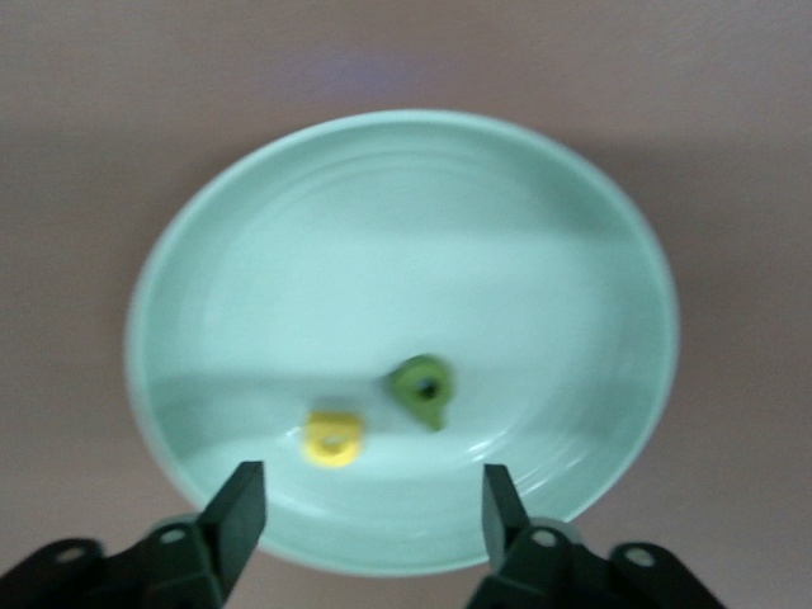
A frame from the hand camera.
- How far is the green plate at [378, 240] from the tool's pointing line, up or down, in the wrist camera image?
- Up: 8.1 cm
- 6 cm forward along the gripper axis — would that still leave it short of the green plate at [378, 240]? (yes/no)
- No
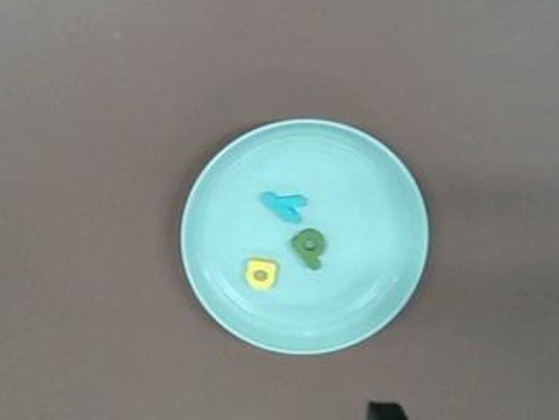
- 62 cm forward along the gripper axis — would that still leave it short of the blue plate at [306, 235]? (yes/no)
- No
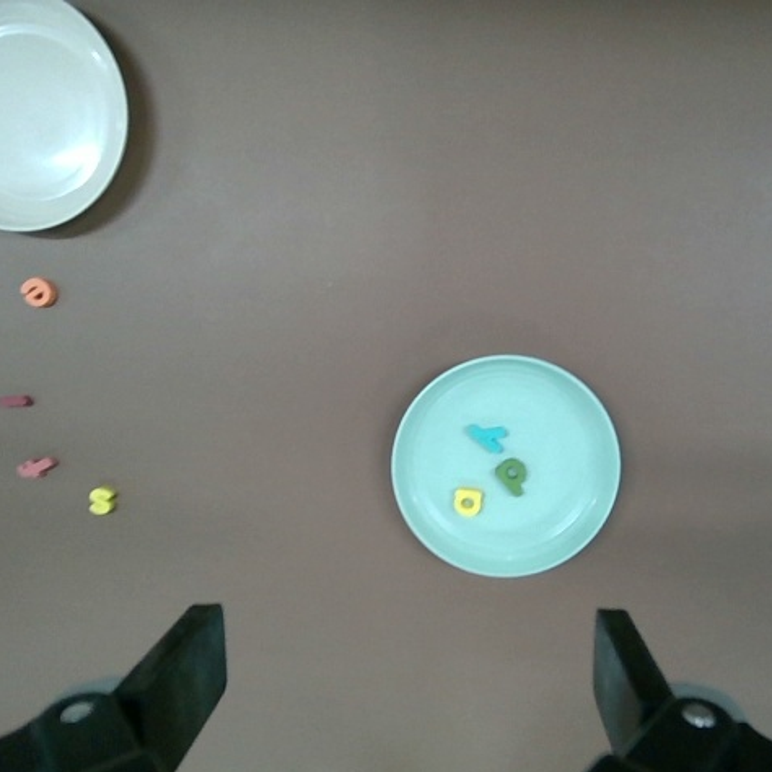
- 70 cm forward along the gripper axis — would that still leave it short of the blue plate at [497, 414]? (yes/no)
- No
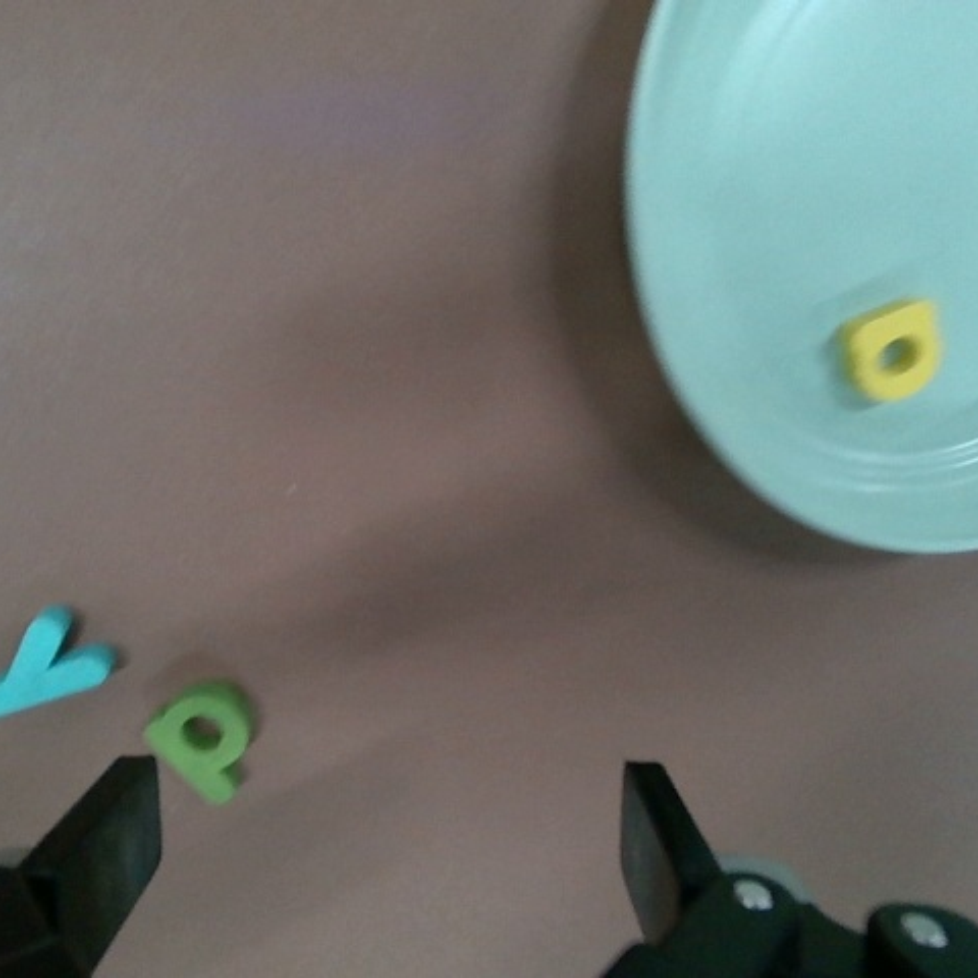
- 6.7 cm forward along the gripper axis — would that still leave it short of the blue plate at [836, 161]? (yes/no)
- No
